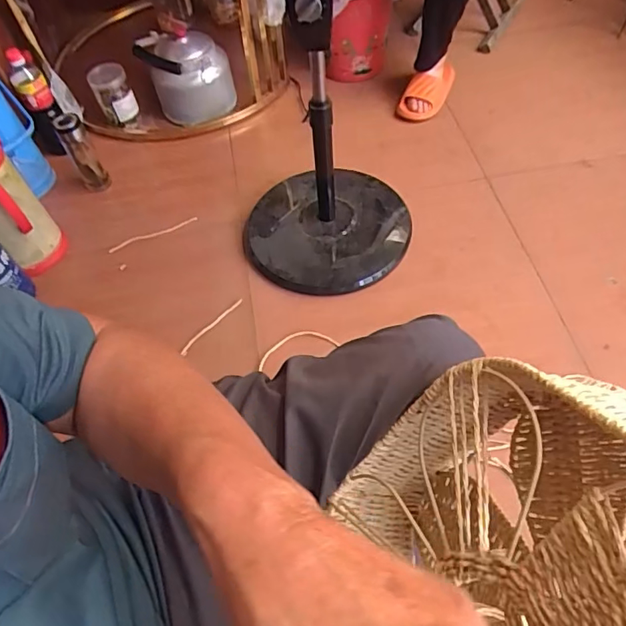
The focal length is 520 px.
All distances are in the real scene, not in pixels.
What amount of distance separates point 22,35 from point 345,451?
50.53 inches

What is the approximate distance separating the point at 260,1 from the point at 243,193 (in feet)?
1.367

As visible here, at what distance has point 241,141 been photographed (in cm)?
131.1

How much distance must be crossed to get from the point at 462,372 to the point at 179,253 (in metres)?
0.906

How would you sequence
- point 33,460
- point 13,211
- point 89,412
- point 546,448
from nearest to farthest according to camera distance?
point 33,460
point 89,412
point 546,448
point 13,211

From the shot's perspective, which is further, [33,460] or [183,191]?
[183,191]

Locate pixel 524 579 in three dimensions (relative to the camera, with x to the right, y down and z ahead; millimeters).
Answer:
(132, 167, 320)

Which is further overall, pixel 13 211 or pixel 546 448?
pixel 13 211

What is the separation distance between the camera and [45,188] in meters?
1.261

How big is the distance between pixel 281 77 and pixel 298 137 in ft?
0.897

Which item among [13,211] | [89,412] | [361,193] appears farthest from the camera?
[361,193]

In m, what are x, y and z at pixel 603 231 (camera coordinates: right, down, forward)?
(0.603, -0.168, 1.086)

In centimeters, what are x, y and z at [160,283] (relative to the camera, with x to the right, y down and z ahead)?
(-33.6, -6.4, 113.7)

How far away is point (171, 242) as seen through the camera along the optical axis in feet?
3.907

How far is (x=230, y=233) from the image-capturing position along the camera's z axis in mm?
1182

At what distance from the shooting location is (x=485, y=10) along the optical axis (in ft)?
5.357

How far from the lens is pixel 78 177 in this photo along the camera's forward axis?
1.316m

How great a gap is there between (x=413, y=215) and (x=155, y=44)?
2.494 feet

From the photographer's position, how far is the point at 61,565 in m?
0.320

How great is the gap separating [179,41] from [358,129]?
0.476m

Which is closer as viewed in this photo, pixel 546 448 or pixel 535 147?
pixel 546 448

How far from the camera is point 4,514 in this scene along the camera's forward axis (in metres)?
0.246

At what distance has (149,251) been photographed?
118.5 cm
